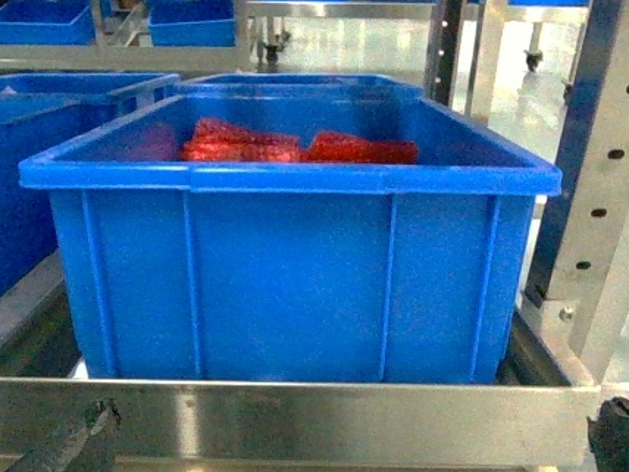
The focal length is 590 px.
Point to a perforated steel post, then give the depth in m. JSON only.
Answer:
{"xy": [619, 137], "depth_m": 0.460}

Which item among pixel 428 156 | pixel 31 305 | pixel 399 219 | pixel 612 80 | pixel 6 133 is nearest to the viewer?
pixel 399 219

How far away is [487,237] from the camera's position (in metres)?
0.392

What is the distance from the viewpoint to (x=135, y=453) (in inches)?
16.44

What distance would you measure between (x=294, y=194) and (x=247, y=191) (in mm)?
31

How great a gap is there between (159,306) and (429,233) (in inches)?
7.56

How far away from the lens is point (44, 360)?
1.533 ft

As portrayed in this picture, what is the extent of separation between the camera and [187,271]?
0.398 metres

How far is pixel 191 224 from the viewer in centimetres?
38.4

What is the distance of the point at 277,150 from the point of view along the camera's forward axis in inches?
29.60

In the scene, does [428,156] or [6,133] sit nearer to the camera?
[6,133]

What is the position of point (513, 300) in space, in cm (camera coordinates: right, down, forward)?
(14.2, 4.7, 42.2)

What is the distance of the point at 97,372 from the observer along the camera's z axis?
432 millimetres

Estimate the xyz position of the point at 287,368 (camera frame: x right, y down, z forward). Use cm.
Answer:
(-2.0, 9.8, 42.8)

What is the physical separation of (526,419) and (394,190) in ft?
0.636

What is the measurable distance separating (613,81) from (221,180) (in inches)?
11.61

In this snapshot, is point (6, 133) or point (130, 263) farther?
point (6, 133)

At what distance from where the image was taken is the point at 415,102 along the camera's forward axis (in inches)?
32.89
